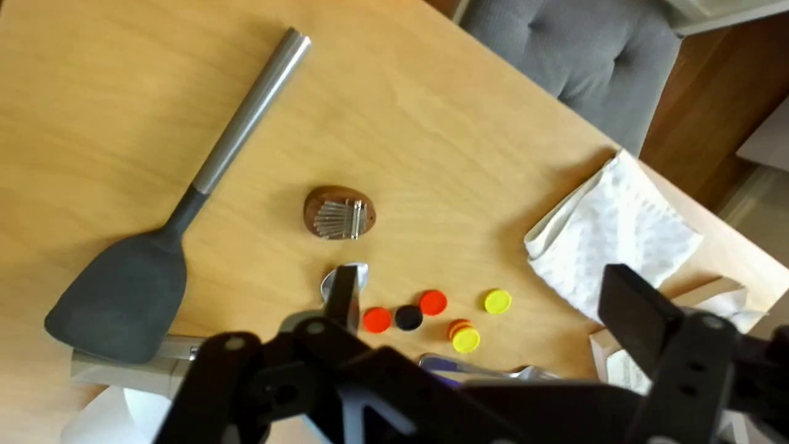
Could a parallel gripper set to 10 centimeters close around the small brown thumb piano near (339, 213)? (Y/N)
Y
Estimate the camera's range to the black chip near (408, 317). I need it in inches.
Approx. 20.0 inches
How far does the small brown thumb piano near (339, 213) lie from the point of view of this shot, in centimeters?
Approx. 42.9 centimeters
